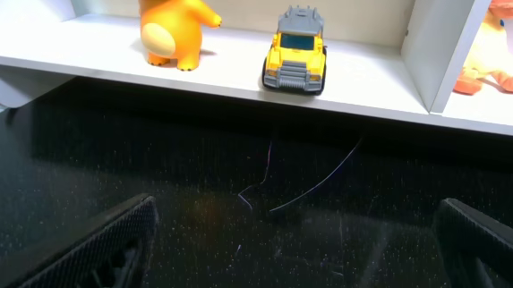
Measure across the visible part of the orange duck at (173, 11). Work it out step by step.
Physical size ~ 7.2 cm
Edges: (139, 23), (203, 2)
Apparent size = sqrt((203 - 139)**2 + (23 - 2)**2) = 67 px
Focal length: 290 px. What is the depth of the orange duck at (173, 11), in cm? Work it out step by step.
Depth = focal length * physical size / apparent size = 290 * 7.2 / 67 = 31.2 cm
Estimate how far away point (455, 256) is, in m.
0.086
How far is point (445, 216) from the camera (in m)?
0.092
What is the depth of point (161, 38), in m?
0.303
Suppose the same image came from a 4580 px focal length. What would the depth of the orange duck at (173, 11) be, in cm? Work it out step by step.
Depth = focal length * physical size / apparent size = 4580 * 7.2 / 67 = 492.2 cm
